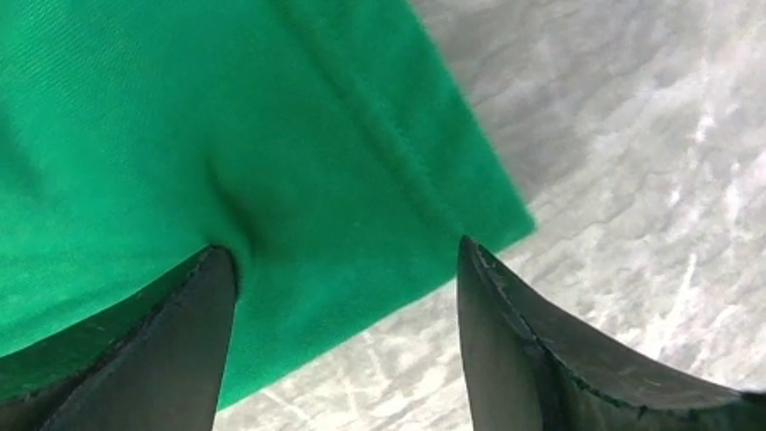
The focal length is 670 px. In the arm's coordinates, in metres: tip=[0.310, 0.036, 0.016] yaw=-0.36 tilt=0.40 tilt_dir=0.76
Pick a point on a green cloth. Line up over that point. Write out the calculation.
Green cloth: pixel (118, 41)
Where the gripper would land: (339, 241)
Gap right in the image ≈ -0.041 m
Gap up in the image ≈ 0.049 m
Image right, in the arm's axes = (cos(yaw), sin(yaw)) = (cos(-0.36), sin(-0.36)) = (0.936, -0.352)
Image up, in the arm's axes = (-sin(yaw), cos(yaw)) = (0.352, 0.936)
Move = gap right × image right + gap up × image up = -0.041 × (0.936, -0.352) + 0.049 × (0.352, 0.936) = (-0.021, 0.060) m
Target = tip + move = (0.310, 0.036) + (-0.021, 0.060) = (0.289, 0.096) m
Distance to move = √((-0.021)² + 0.060²) = 0.064 m
Lined up before moving (within 0.02 m)? 0.064 ≥ 0.02, so no
